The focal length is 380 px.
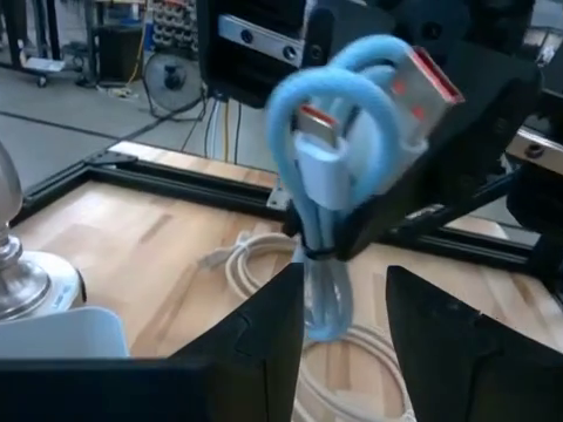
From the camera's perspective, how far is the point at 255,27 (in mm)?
166

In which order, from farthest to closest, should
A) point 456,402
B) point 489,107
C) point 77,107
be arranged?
point 77,107
point 489,107
point 456,402

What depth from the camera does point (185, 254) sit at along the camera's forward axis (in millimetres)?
493

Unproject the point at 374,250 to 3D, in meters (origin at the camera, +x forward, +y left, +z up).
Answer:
(0.575, -0.144, -0.060)

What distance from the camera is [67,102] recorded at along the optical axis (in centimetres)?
341.2

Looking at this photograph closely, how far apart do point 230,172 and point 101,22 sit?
3714mm

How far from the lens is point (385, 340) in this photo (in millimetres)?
407

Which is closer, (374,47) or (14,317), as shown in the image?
(374,47)

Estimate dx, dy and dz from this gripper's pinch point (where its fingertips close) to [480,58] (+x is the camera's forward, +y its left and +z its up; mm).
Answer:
(18, -50, 73)

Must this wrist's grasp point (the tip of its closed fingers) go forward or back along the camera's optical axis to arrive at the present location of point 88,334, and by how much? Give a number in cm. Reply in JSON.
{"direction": "forward", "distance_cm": 18.5}

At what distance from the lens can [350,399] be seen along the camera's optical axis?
34.0 cm

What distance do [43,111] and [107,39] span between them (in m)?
0.98

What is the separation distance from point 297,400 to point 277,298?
0.947ft

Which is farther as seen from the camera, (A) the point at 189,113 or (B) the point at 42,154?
(A) the point at 189,113

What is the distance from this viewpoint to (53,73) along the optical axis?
11.953ft

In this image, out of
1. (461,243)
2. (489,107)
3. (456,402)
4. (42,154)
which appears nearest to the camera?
(456,402)

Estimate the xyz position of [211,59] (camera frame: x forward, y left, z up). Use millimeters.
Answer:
(179, 32, 70)

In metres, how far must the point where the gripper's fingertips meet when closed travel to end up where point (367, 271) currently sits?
0.43

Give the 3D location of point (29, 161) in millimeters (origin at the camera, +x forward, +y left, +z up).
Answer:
(2403, 1511, 300)

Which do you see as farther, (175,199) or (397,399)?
(175,199)

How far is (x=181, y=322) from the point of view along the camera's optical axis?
39.3cm

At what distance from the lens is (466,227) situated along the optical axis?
0.67m

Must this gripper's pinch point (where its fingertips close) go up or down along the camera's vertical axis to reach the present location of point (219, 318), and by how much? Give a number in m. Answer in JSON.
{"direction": "down", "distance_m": 0.093}

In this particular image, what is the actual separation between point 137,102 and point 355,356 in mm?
3801

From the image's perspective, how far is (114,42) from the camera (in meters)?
3.65

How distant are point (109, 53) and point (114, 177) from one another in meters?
3.63

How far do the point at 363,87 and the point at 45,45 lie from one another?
4.48 meters
